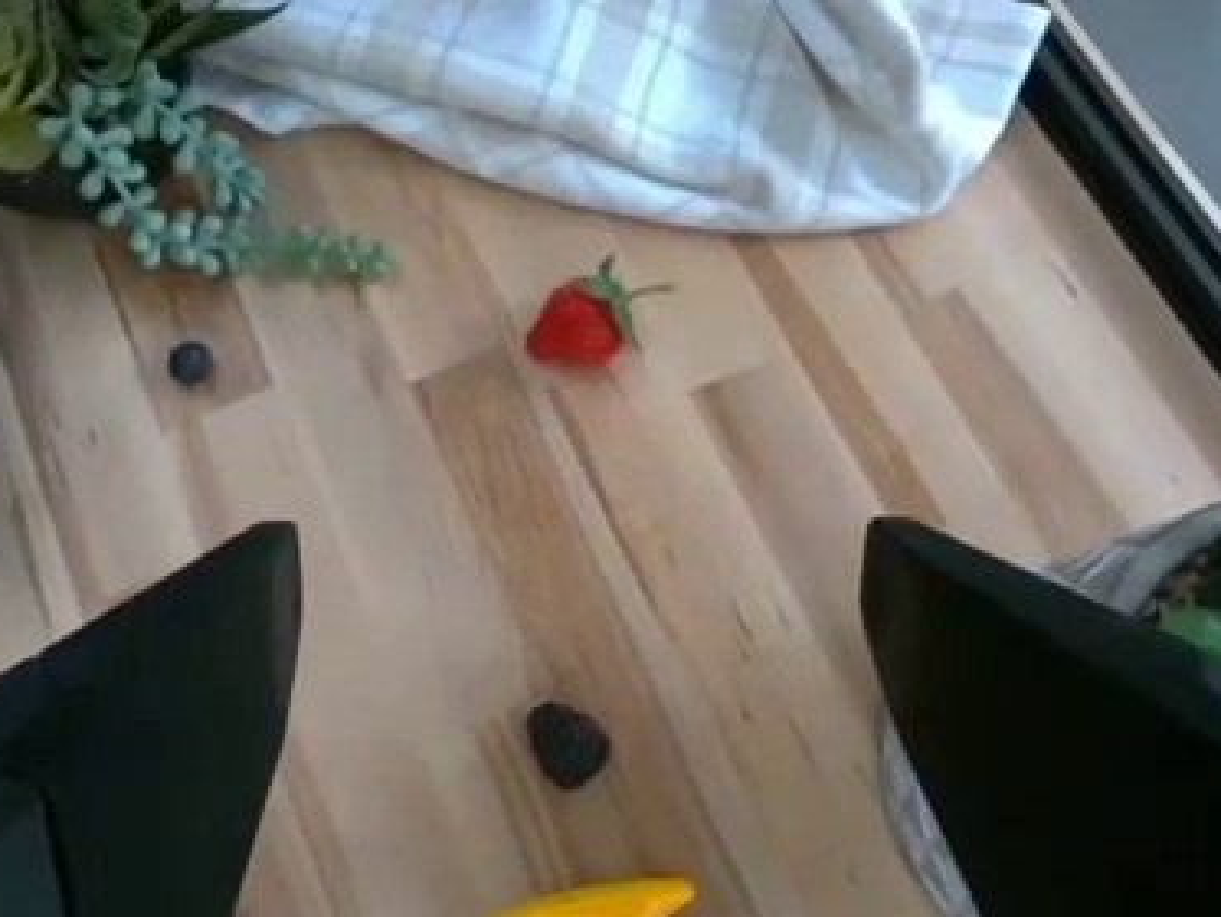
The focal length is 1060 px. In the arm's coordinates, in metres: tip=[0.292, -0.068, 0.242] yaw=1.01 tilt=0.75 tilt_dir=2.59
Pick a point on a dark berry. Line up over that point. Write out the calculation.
Dark berry: pixel (564, 738)
Spot straight below the gripper: (538, 740)
Error right in the picture ~ 0.008 m
Error up in the picture ~ 0.000 m
Picture right, in the arm's axes = (cos(yaw), sin(yaw)) = (cos(1.01), sin(1.01)) = (0.532, 0.847)
Picture up, in the arm's axes = (-sin(yaw), cos(yaw)) = (-0.847, 0.532)
Move = error right * picture right + error up * picture up = 0.008 * (0.532, 0.847) + 0.000 * (-0.847, 0.532) = (0.004, 0.007) m
New position = tip + move = (0.292, -0.068) + (0.004, 0.007) = (0.296, -0.061) m
Length of the move = sqrt(0.004**2 + 0.007**2) = 0.008 m
Already lined up (within 0.02 m)? 0.008 < 0.02, so yes
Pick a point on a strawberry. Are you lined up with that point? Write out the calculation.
Strawberry: pixel (581, 332)
Spot straight below the gripper: (538, 740)
Error right in the picture ~ 0.016 m
Error up in the picture ~ 0.135 m
Picture right, in the arm's axes = (cos(yaw), sin(yaw)) = (cos(1.01), sin(1.01)) = (0.532, 0.847)
Picture up, in the arm's axes = (-sin(yaw), cos(yaw)) = (-0.847, 0.532)
Move = error right * picture right + error up * picture up = 0.016 * (0.532, 0.847) + 0.135 * (-0.847, 0.532) = (-0.106, 0.085) m
New position = tip + move = (0.292, -0.068) + (-0.106, 0.085) = (0.186, 0.017) m
Length of the move = sqrt((-0.106)**2 + 0.085**2) = 0.136 m
Lined up (within 0.02 m)? 0.136 >= 0.02, so no
